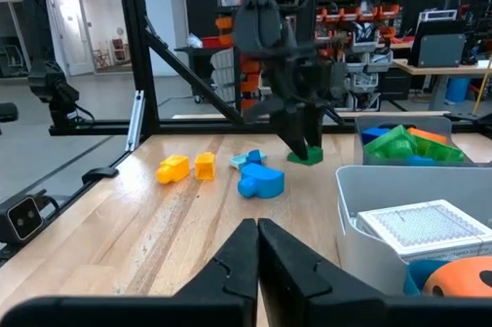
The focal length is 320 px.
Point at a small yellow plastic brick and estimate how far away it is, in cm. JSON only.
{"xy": [173, 170], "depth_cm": 52.5}
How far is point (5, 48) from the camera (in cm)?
448.7
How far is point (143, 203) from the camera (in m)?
0.47
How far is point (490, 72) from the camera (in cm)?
192.5
